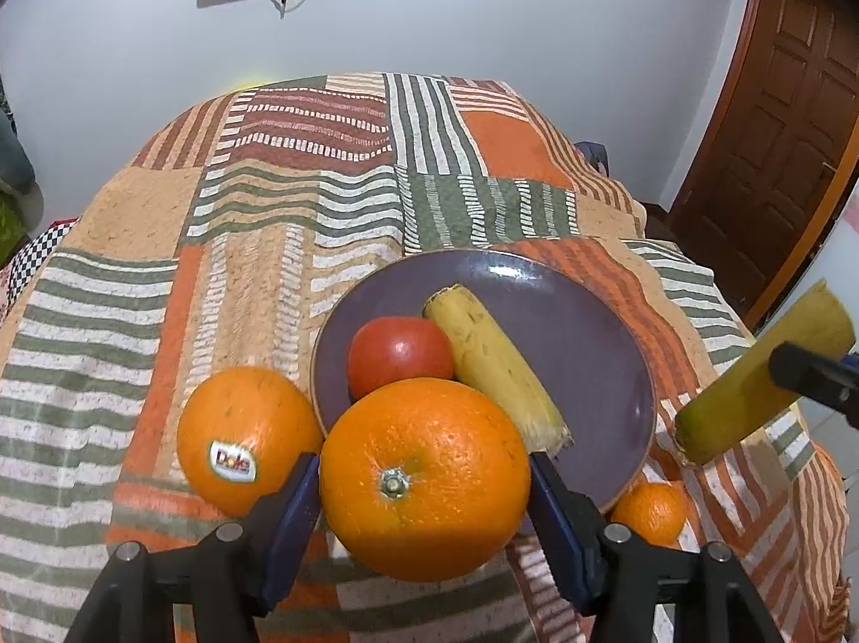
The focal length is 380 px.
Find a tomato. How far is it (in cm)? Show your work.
Pixel: (400, 351)
Edges: (346, 364), (448, 340)
Size in pixels = √((448 − 346)² + (364 − 340)²) = 105 px
Real size ≈ 4.9 cm
Distance from the camera = focal length × real size / size in pixels = 380 × 4.9 / 105 = 17.7 cm
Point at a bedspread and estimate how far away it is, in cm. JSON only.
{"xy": [121, 311], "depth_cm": 20.1}
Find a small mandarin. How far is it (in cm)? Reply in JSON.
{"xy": [650, 512], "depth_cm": 13.1}
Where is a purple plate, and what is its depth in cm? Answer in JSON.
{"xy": [601, 360], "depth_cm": 21.6}
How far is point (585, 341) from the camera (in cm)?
22.5
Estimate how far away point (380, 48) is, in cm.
86.3
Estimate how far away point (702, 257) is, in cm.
160.7
